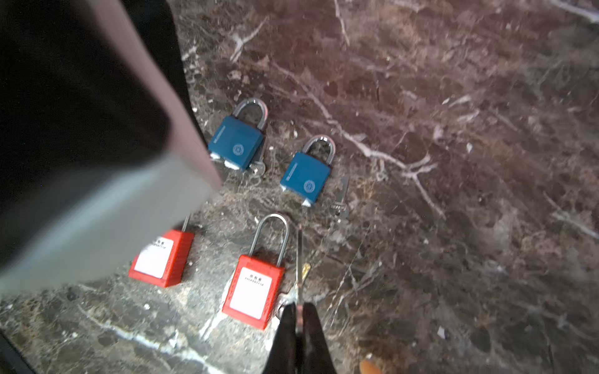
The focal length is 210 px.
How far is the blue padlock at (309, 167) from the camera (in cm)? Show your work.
Physical size ≈ 3.7 cm
Edges: (293, 158), (327, 177)
Size in the image = √((327 − 293)² + (177 − 158)²) = 39 px
Depth = focal length × physical size / size in the image = 210 × 3.7 / 39 = 19.9 cm
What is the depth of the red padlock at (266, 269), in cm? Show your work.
Physical size ≈ 3.9 cm
Edges: (238, 261), (283, 275)
Size in the image = √((283 − 238)² + (275 − 261)²) = 47 px
Depth = focal length × physical size / size in the image = 210 × 3.9 / 47 = 17.4 cm
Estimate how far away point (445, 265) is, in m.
0.183
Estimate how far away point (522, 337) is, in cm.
16.7
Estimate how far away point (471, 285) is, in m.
0.178
